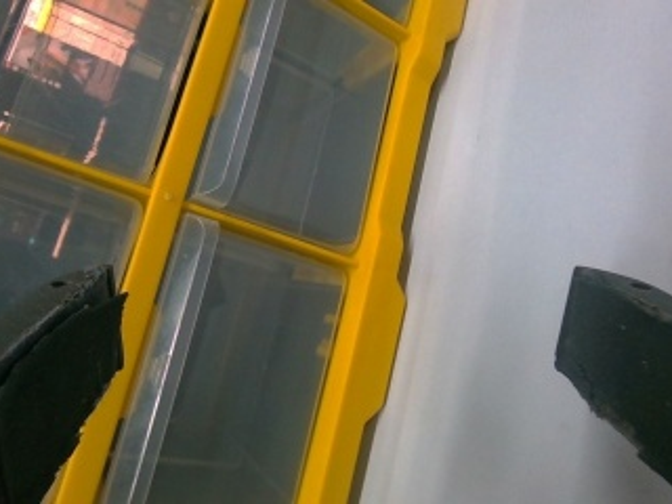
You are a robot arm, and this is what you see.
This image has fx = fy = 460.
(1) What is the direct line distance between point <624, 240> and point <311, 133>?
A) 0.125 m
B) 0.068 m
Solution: A
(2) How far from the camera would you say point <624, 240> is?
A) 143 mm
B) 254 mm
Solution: A
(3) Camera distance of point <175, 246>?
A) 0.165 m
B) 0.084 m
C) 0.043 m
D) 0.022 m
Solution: A
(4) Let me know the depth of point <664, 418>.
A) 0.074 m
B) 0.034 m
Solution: A
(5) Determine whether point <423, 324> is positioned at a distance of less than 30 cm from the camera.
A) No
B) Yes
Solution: B
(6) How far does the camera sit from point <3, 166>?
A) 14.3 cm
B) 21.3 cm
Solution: A
